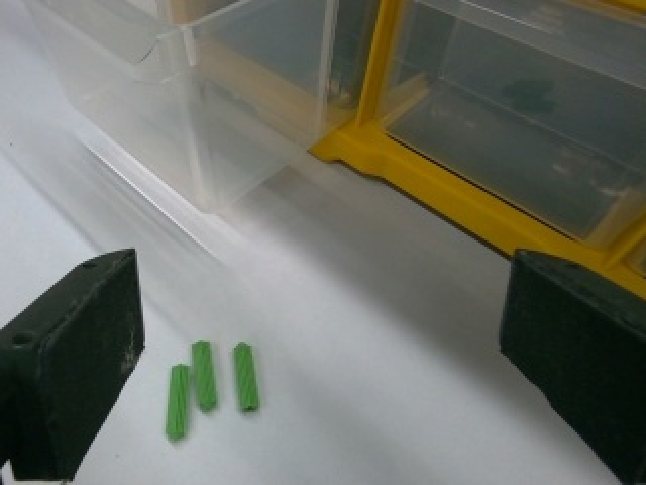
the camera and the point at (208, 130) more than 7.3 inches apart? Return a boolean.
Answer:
false
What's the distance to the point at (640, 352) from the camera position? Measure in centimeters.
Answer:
Roughly 7.0 centimeters from the viewpoint.
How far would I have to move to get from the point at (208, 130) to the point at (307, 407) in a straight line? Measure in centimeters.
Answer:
roughly 10.2 centimeters
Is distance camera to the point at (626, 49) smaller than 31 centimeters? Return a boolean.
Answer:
true
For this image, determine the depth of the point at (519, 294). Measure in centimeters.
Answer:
Somewhere near 9.5 centimeters.
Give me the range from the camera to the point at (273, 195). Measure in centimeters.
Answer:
Somewhere near 22.2 centimeters.
